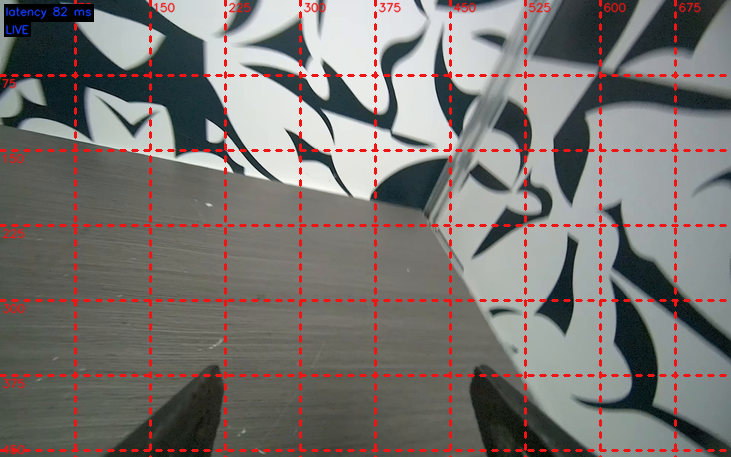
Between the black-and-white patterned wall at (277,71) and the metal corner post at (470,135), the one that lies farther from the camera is the metal corner post.
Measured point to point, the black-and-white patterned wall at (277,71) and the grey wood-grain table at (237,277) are 32.0 cm apart.
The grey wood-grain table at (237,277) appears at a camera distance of 28.1 cm.
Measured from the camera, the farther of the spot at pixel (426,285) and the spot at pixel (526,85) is the spot at pixel (526,85).
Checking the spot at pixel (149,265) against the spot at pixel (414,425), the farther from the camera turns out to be the spot at pixel (149,265).
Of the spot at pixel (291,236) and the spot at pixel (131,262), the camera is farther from the spot at pixel (291,236).
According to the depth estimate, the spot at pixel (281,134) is 47.1 cm from the camera.
